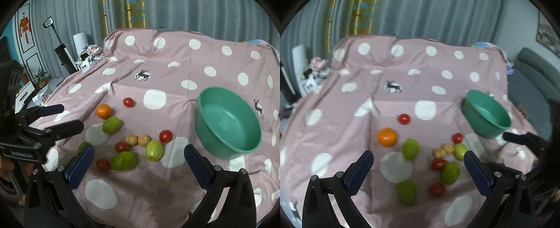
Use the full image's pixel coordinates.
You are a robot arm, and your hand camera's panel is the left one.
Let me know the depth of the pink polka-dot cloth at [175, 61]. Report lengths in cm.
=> 51.2 cm
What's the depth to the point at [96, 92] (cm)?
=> 34.4 cm
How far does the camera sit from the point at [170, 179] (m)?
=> 0.155 m
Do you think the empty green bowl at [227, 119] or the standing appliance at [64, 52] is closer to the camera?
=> The empty green bowl
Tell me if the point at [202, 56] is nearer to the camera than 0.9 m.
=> Yep
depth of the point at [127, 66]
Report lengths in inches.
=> 20.4 in
